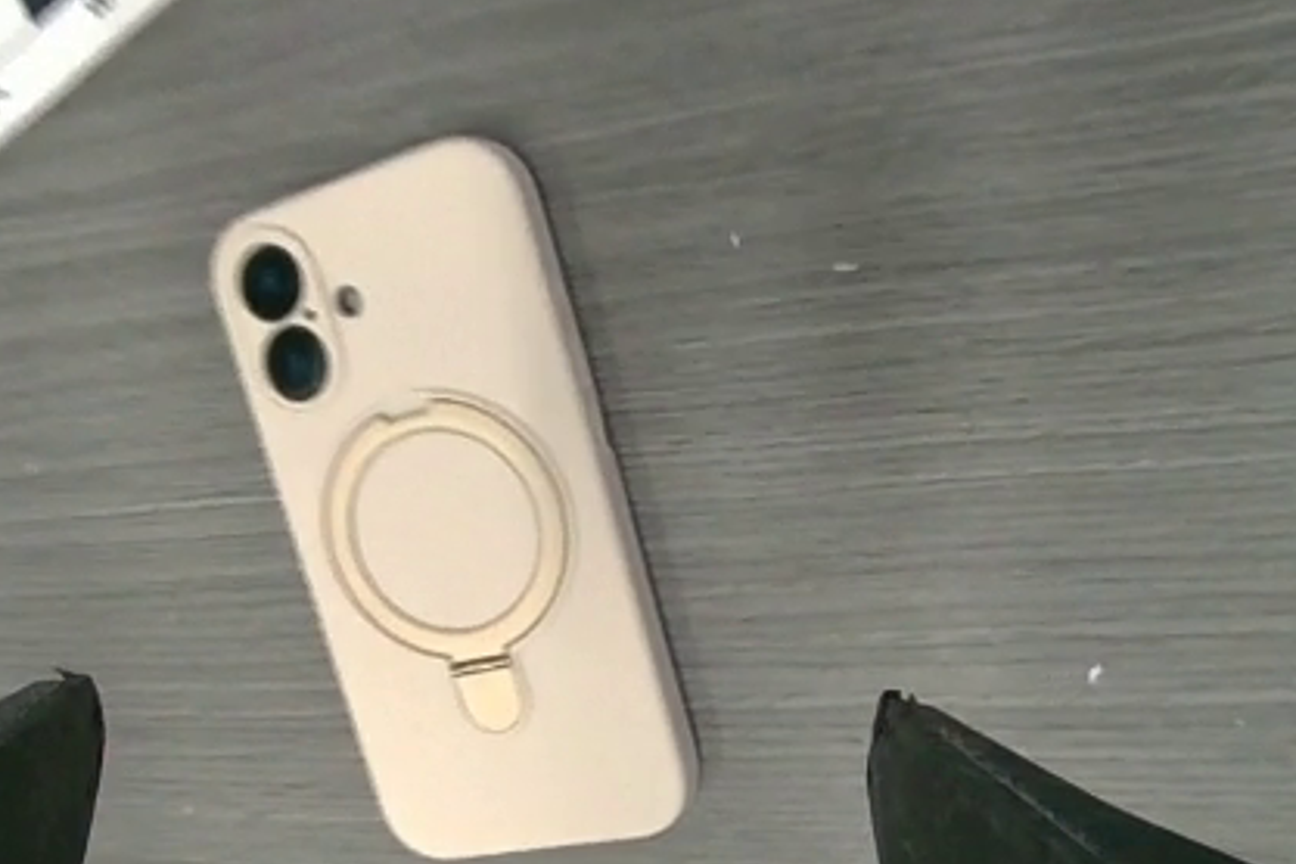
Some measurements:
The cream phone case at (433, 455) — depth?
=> Roughly 285 mm
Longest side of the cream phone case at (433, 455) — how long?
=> Roughly 149 mm
